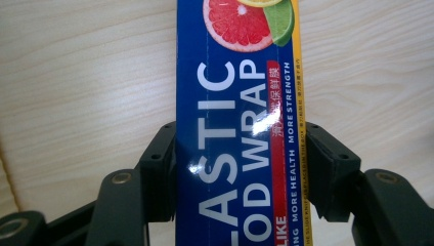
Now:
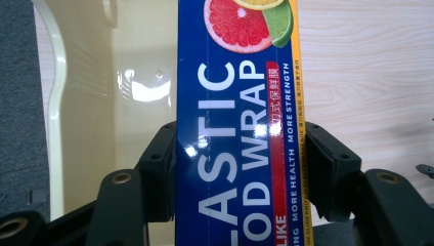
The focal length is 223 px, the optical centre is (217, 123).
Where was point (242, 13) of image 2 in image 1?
moved
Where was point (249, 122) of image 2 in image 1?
moved
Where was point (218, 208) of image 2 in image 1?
moved
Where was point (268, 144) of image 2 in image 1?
moved
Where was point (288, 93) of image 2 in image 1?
moved
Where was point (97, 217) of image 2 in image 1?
on the gripper
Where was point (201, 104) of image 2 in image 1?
moved
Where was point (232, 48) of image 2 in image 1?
moved
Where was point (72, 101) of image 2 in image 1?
out of view
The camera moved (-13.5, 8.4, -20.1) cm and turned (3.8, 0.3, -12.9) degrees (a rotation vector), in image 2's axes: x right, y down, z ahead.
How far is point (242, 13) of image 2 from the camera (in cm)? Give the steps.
Match in image 1: it moved, so can't triangulate
Depth: about 9.3 cm
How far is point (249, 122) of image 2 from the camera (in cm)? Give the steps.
Match in image 1: it moved, so can't triangulate
Depth: about 8.7 cm
